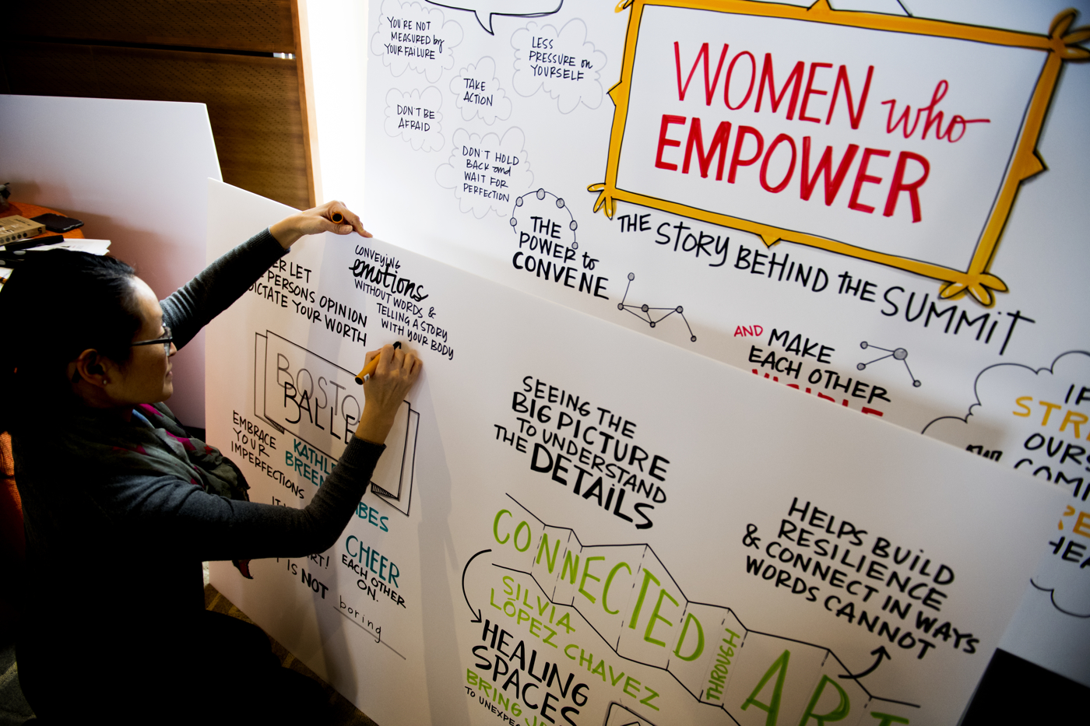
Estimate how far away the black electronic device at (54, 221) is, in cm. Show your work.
Opposite edges: (34, 217), (77, 228)
Actual size ≈ 16.0 cm
Apparent size = √((77 - 34)² + (228 - 217)²) = 44 px
Focal length ≈ 570 px
Distance = focal length · actual size / apparent size = 570 · 16.0 / 44 = 207.3 cm
